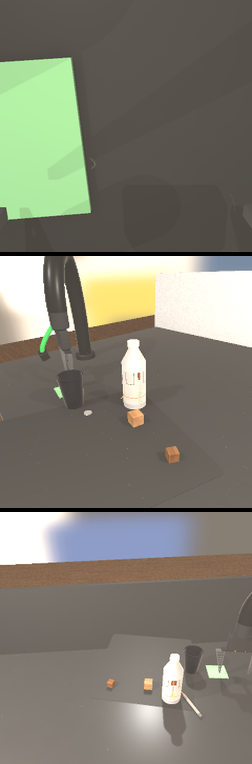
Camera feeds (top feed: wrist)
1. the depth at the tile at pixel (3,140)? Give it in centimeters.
roughly 10.5 centimeters
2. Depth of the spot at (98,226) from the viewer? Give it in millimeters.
roughly 124 millimeters
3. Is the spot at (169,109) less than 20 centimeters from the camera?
yes
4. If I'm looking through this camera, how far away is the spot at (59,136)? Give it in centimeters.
roughly 10.6 centimeters
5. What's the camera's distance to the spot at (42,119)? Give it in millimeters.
roughly 104 millimeters
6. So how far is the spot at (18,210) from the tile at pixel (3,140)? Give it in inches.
roughly 1.4 inches
